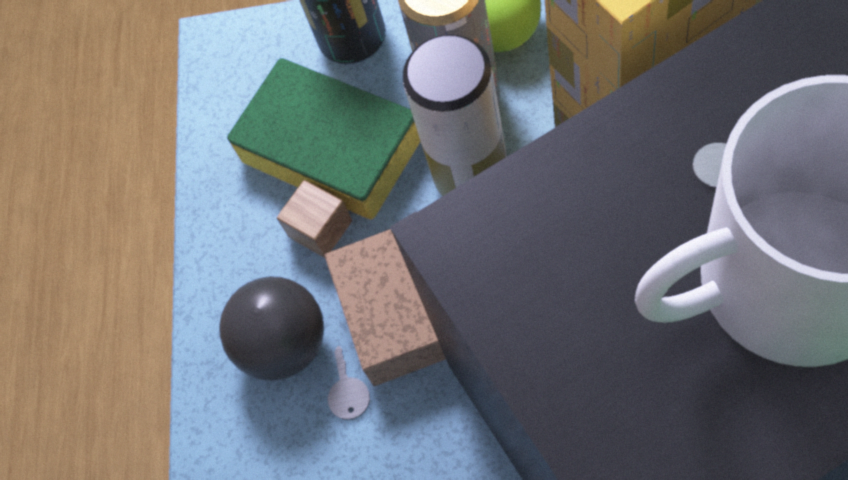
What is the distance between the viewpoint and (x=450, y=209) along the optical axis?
50.1 centimetres

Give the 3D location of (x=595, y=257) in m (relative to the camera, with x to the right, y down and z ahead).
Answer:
(0.077, 0.008, 0.480)

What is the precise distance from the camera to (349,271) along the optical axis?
69.3 cm

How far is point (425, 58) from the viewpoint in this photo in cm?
63.5

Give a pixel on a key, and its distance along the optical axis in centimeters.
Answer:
(347,393), 69.5 centimeters

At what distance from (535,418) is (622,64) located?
0.199 meters

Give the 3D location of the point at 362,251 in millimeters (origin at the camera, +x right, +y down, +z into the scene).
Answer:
(-40, 7, 698)

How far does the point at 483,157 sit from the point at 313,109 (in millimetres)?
139

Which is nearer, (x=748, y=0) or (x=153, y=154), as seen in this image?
(x=748, y=0)

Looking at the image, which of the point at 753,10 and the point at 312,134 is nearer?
the point at 753,10

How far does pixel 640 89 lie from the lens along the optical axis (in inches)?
20.15

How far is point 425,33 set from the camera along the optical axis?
0.660m

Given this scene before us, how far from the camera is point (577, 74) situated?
24.04 inches

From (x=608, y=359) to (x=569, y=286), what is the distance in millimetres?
37

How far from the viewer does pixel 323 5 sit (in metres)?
0.735

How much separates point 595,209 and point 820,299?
5.15 inches

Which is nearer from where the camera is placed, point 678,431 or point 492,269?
point 678,431

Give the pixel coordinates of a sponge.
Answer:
(325, 136)

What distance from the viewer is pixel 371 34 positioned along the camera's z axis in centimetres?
78.1
